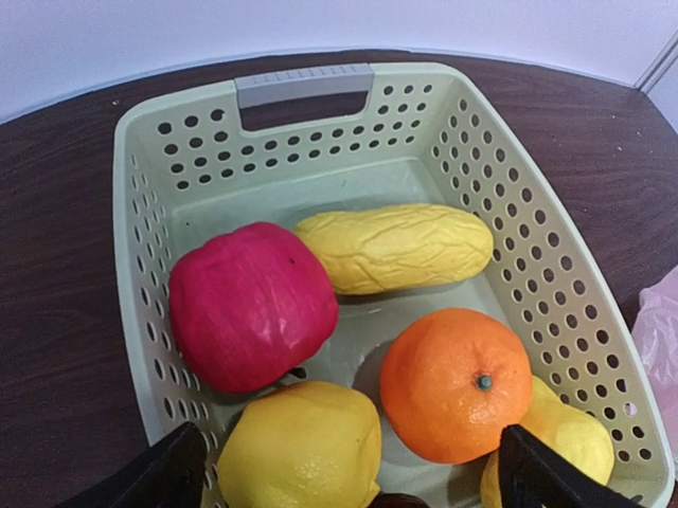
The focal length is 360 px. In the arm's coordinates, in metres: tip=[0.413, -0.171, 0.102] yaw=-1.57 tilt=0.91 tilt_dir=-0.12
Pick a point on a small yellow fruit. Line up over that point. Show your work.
Small yellow fruit: at (302, 447)
Going straight down, the gripper lands at: (341, 446)
Error right in the image ~ -0.014 m
Error up in the image ~ 0.000 m
Image right, in the arm's axes = (cos(yaw), sin(yaw)) = (cos(-1.57), sin(-1.57)) = (0.001, -1.000)
Image up, in the arm's axes = (-sin(yaw), cos(yaw)) = (1.000, 0.001)
Move = error right * image right + error up * image up = -0.014 * (0.001, -1.000) + 0.000 * (1.000, 0.001) = (0.000, 0.014) m
Target = tip + move = (0.413, -0.171) + (0.000, 0.014) = (0.413, -0.157) m
Distance to move = sqrt(0.000**2 + 0.014**2) = 0.014 m
Lined up before the move (within 0.02 m)? 0.014 < 0.02, so yes
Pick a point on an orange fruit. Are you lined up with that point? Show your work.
Orange fruit: at (456, 381)
Going straight down, the gripper lands at: (341, 446)
Error right in the image ~ 0.046 m
Error up in the image ~ 0.024 m
Image right, in the arm's axes = (cos(yaw), sin(yaw)) = (cos(-1.57), sin(-1.57)) = (0.001, -1.000)
Image up, in the arm's axes = (-sin(yaw), cos(yaw)) = (1.000, 0.001)
Move = error right * image right + error up * image up = 0.046 * (0.001, -1.000) + 0.024 * (1.000, 0.001) = (0.024, -0.046) m
Target = tip + move = (0.413, -0.171) + (0.024, -0.046) = (0.437, -0.217) m
Distance to move = sqrt(0.024**2 + (-0.046)**2) = 0.052 m
Lined up (within 0.02 m)? 0.052 >= 0.02, so no
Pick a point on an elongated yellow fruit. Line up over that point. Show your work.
Elongated yellow fruit: at (400, 246)
Going straight down, the gripper lands at: (341, 446)
Error right in the image ~ 0.032 m
Error up in the image ~ 0.097 m
Image right, in the arm's axes = (cos(yaw), sin(yaw)) = (cos(-1.57), sin(-1.57)) = (0.001, -1.000)
Image up, in the arm's axes = (-sin(yaw), cos(yaw)) = (1.000, 0.001)
Move = error right * image right + error up * image up = 0.032 * (0.001, -1.000) + 0.097 * (1.000, 0.001) = (0.097, -0.032) m
Target = tip + move = (0.413, -0.171) + (0.097, -0.032) = (0.510, -0.203) m
Distance to move = sqrt(0.097**2 + (-0.032)**2) = 0.102 m
Lined up before the move (within 0.02 m)? 0.102 >= 0.02, so no
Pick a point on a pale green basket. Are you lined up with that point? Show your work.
Pale green basket: at (196, 177)
Going straight down, the gripper lands at: (341, 446)
Error right in the image ~ -0.089 m
Error up in the image ~ 0.146 m
Image right, in the arm's axes = (cos(yaw), sin(yaw)) = (cos(-1.57), sin(-1.57)) = (0.001, -1.000)
Image up, in the arm's axes = (-sin(yaw), cos(yaw)) = (1.000, 0.001)
Move = error right * image right + error up * image up = -0.089 * (0.001, -1.000) + 0.146 * (1.000, 0.001) = (0.146, 0.089) m
Target = tip + move = (0.413, -0.171) + (0.146, 0.089) = (0.559, -0.082) m
Distance to move = sqrt(0.146**2 + 0.089**2) = 0.171 m
Lined up (within 0.02 m)? 0.171 >= 0.02, so no
